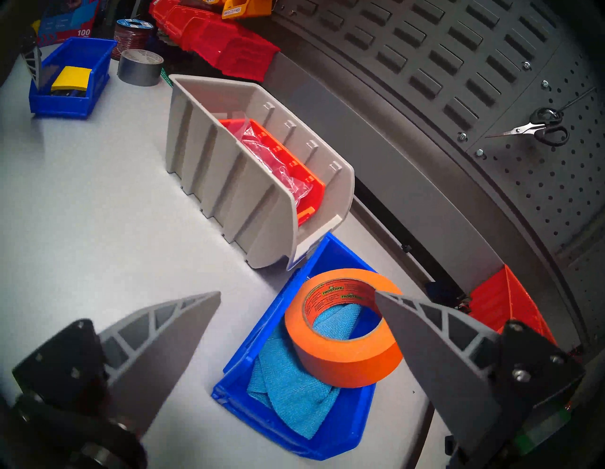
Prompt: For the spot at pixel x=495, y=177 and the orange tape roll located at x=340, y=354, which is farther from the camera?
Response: spot at pixel x=495, y=177

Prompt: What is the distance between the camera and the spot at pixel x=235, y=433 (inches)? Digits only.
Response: 6.5

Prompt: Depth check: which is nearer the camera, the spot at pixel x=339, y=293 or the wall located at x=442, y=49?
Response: spot at pixel x=339, y=293

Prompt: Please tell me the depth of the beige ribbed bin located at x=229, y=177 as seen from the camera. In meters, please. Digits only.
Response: 0.231

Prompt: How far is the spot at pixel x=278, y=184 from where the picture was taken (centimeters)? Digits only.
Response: 19.1

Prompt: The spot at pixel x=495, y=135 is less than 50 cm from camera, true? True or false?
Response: True

